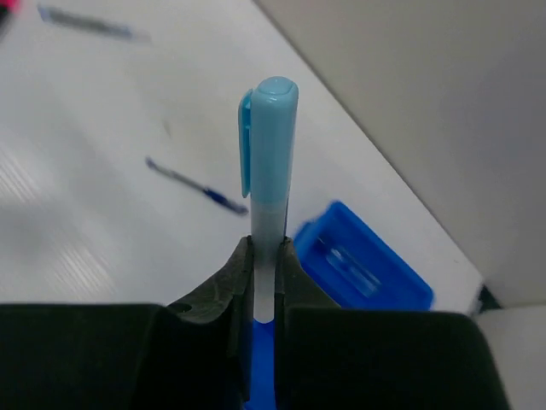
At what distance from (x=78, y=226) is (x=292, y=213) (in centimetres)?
28.2

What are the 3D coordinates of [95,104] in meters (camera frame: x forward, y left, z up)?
(0.442, 0.247, 0.130)

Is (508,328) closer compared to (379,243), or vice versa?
(379,243)

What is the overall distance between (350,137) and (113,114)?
15.48 inches

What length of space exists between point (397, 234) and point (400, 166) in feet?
0.44

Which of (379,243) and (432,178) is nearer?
(379,243)

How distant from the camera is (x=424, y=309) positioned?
45.0 centimetres

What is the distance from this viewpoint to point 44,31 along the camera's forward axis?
44.7 centimetres

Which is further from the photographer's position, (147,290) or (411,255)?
(411,255)

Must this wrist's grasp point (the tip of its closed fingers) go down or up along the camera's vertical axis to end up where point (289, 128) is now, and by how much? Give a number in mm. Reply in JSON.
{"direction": "up", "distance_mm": 43}

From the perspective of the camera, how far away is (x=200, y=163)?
0.48 meters

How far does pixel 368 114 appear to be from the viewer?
61.2cm

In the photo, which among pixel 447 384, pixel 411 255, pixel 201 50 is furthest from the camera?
pixel 411 255

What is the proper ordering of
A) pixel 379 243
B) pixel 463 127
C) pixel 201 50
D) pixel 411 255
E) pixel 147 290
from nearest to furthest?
pixel 147 290
pixel 379 243
pixel 463 127
pixel 201 50
pixel 411 255

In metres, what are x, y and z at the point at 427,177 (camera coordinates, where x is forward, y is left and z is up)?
(0.602, -0.266, 0.046)

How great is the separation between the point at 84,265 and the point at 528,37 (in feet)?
1.92

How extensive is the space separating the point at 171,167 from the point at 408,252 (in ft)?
1.36

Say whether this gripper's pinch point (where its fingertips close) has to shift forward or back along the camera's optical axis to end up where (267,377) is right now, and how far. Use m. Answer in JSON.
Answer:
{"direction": "back", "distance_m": 0.086}

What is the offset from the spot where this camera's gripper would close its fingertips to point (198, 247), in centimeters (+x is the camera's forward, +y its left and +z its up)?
(28.5, 10.0, -3.9)

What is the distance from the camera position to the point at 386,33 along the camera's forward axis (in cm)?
50.7

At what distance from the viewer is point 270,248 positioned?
0.13 m

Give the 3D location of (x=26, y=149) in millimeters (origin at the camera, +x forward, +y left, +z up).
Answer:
(389, 299, 62)

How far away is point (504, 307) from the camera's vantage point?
2.105ft

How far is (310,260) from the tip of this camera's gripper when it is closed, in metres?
0.35

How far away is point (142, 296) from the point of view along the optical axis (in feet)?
1.27

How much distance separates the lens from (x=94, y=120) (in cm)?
43.4

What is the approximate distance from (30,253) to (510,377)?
67.3 cm
